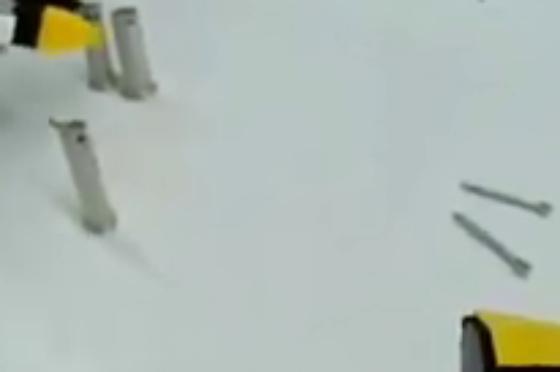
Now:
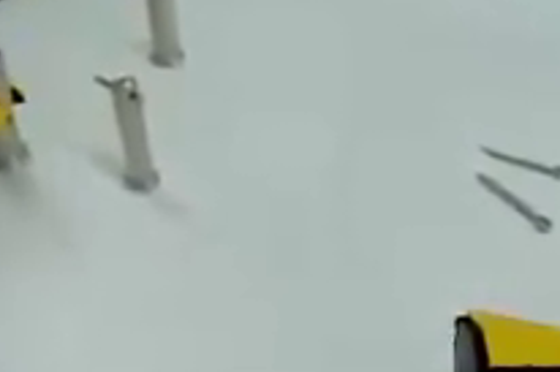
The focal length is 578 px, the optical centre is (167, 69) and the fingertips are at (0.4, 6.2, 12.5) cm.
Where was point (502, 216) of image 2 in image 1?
[481, 258]
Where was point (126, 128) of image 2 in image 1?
[79, 172]
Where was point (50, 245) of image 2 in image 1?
[20, 285]
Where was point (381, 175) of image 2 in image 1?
[354, 213]
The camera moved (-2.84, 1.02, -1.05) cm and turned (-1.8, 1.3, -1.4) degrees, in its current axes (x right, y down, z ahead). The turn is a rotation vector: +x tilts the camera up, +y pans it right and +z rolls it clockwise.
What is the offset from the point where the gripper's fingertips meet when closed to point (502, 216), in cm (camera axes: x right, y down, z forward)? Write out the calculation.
Same point in image 1: (481, 258)
Lens distortion: too large to triangulate
Estimated depth ≈ 24.4 cm
Right of the camera ≈ 16.5 cm
Down from the camera ≈ 7.3 cm
Offset = (right, down, depth) - fingertips = (16.5, 7.3, 24.4) - (0.4, 6.2, 12.5) = (16.1, 1.1, 11.9) cm
Between the fingers? no
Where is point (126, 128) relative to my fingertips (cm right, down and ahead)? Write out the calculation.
Same point in image 1: (79, 172)
Lens distortion: small
With the camera's turn undone = (79, 172) rotated by (1.8, -1.3, 1.4) degrees = (64, 151)
Parallax in x = 64 - 126 = -62 px
Pixels from centre = 64 - 167 = -103 px
Depth = (focal length · move right - pixels from centre · move ahead) / parallax = (578 · (-2.84) - (-103) · (-1.05)) / (-62) = (-1641.52 - 108.15) / (-62) = -1749.67 / (-62) = 28.2 cm
Right of the camera = (x - centre x) · depth / focal length = (126 - 167) · 28.2 / 578 = -2.0 cm
Down from the camera = (y - centre y) · depth / focal length = (128 - 69) · 28.2 / 578 = 2.9 cm
Offset = (right, down, depth) - fingertips = (-2.0, 2.9, 28.2) - (0.4, 6.2, 12.5) = (-2.4, -3.3, 15.7) cm
Between the fingers? no
